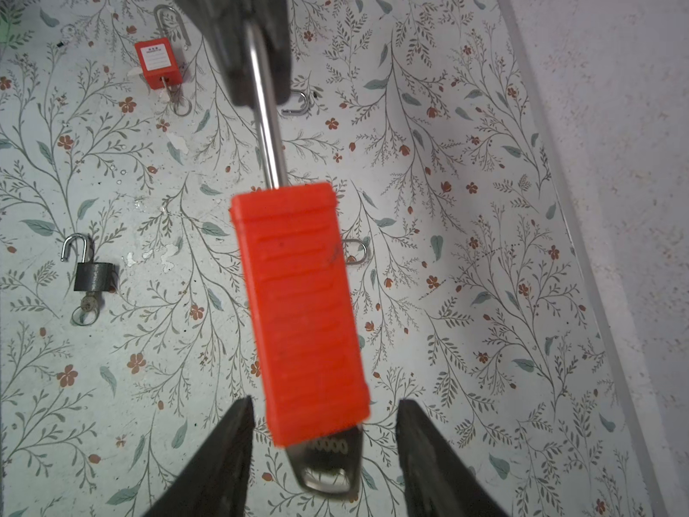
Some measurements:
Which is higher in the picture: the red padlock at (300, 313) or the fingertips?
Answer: The red padlock at (300, 313) is higher in the picture.
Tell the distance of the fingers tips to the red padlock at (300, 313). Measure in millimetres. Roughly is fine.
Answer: From the end effector fingertips to the red padlock at (300, 313) it is 56 mm.
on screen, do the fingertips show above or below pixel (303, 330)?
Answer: The fingertips appear below pixel (303, 330) in the photo.
